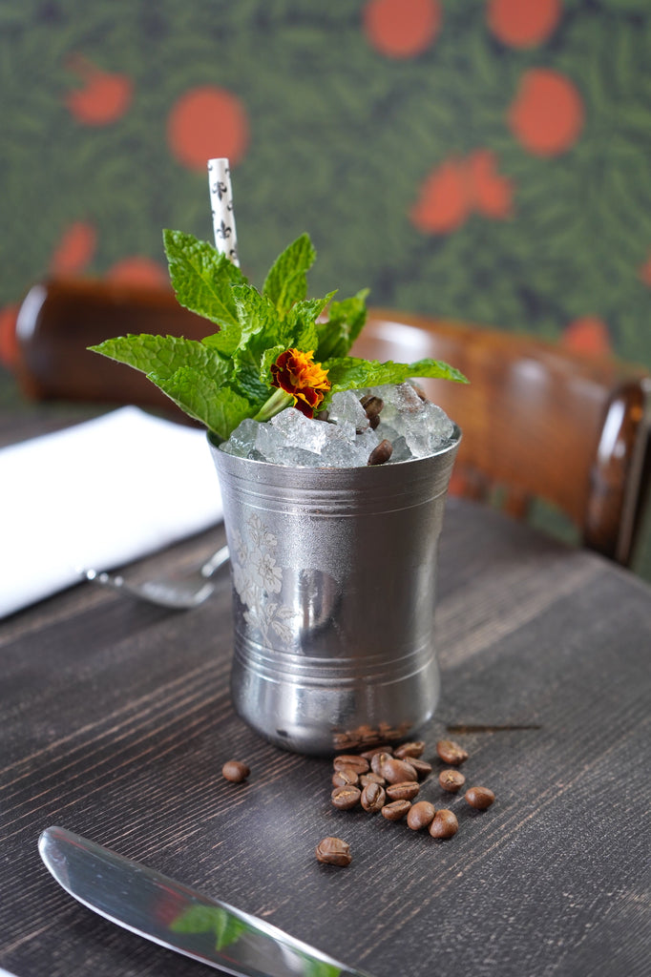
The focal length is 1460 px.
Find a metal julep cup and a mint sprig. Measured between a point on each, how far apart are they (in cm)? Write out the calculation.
Metal julep cup: at (333, 597), depth ≈ 51.8 cm
Mint sprig: at (251, 336), depth ≈ 51.2 cm
Offset across the image ≈ 9.7 cm
Depth offset = 51.8 - 51.2 = 0.6 cm
Straight-line distance = sqrt(offset across the image^2 + depth offset^2) = sqrt(9.7^2 + 0.6^2) = 9.7 cm
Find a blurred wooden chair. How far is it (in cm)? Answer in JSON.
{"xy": [495, 412], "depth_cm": 86.5}
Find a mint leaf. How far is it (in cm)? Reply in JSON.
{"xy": [383, 372], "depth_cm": 51.6}
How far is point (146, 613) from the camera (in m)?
0.653
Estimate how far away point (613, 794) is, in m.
0.522
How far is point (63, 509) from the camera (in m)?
0.691
